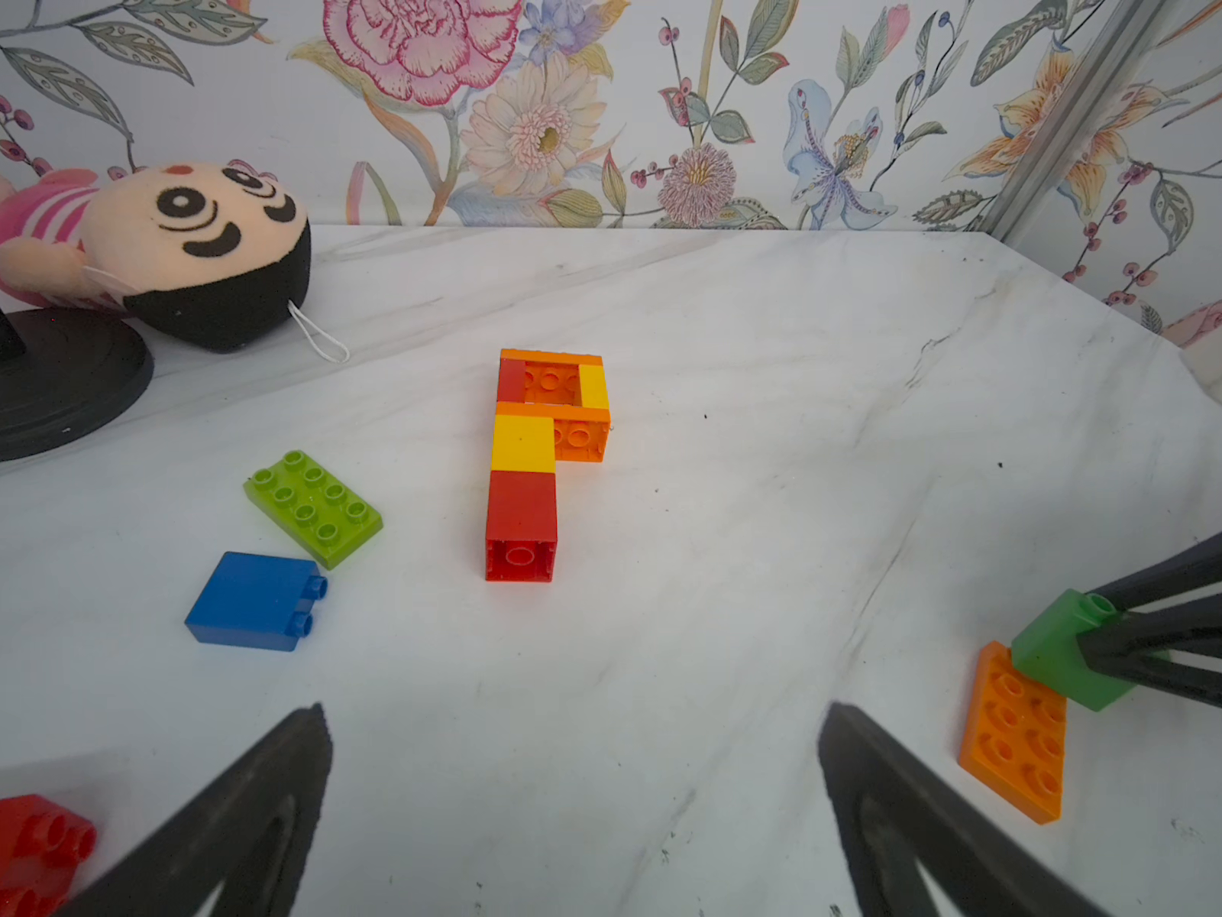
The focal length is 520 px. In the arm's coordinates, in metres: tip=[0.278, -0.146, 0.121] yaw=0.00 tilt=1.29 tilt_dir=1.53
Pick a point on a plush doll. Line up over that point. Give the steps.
Plush doll: pixel (183, 246)
Spot straight below the gripper: (532, 871)
Gap right in the picture ≈ -0.203 m
Gap up in the picture ≈ 0.229 m
Picture right, in the arm's axes = (cos(yaw), sin(yaw)) = (cos(0.00), sin(0.00)) = (1.000, 0.000)
Picture up, in the arm's axes = (-sin(yaw), cos(yaw)) = (0.000, 1.000)
Move = gap right * picture right + gap up * picture up = -0.203 * (1.000, 0.000) + 0.229 * (0.000, 1.000) = (-0.203, 0.229) m
Goal = tip + move = (0.278, -0.146) + (-0.203, 0.229) = (0.075, 0.083) m
Distance to move = sqrt((-0.203)^2 + 0.229^2) = 0.306 m
Lined up already (within 0.02 m)? 0.306 >= 0.02, so no
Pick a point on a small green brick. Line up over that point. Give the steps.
Small green brick: pixel (295, 491)
Spot straight below the gripper: (532, 871)
Gap right in the picture ≈ -0.124 m
Gap up in the picture ≈ 0.133 m
Picture right, in the arm's axes = (cos(yaw), sin(yaw)) = (cos(0.00), sin(0.00)) = (1.000, 0.000)
Picture up, in the arm's axes = (-sin(yaw), cos(yaw)) = (0.000, 1.000)
Move = gap right * picture right + gap up * picture up = -0.124 * (1.000, 0.000) + 0.133 * (0.000, 1.000) = (-0.124, 0.133) m
Goal = tip + move = (0.278, -0.146) + (-0.124, 0.133) = (0.154, -0.013) m
Distance to move = sqrt((-0.124)^2 + 0.133^2) = 0.182 m
Lined up already (within 0.02 m)? 0.182 >= 0.02, so no
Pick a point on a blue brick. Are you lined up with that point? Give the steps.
Blue brick: pixel (260, 594)
Spot straight below the gripper: (532, 871)
Gap right in the picture ≈ -0.117 m
Gap up in the picture ≈ 0.079 m
Picture right, in the arm's axes = (cos(yaw), sin(yaw)) = (cos(0.00), sin(0.00)) = (1.000, 0.000)
Picture up, in the arm's axes = (-sin(yaw), cos(yaw)) = (0.000, 1.000)
Move = gap right * picture right + gap up * picture up = -0.117 * (1.000, 0.000) + 0.079 * (0.000, 1.000) = (-0.117, 0.079) m
Goal = tip + move = (0.278, -0.146) + (-0.117, 0.079) = (0.161, -0.067) m
Distance to move = sqrt((-0.117)^2 + 0.079^2) = 0.141 m
Lined up (within 0.02 m)? 0.141 >= 0.02, so no
